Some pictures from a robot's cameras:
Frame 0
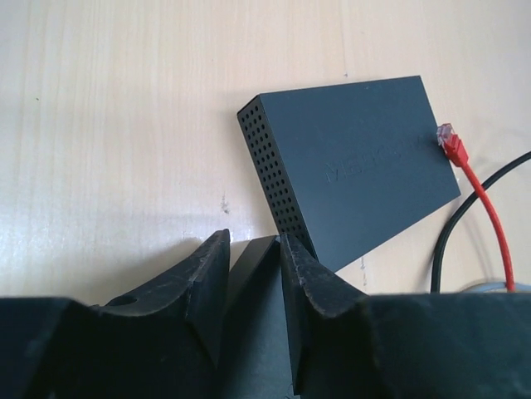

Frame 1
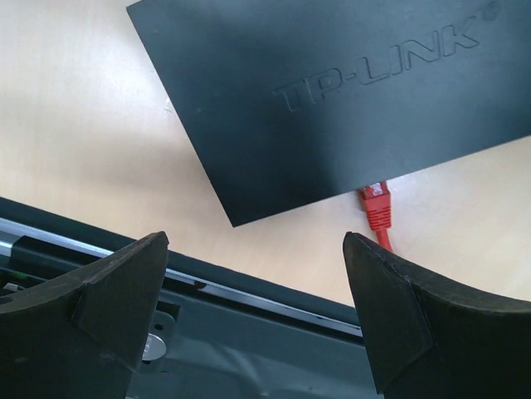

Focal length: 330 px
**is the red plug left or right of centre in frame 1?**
right

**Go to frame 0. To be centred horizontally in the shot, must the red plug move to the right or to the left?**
left

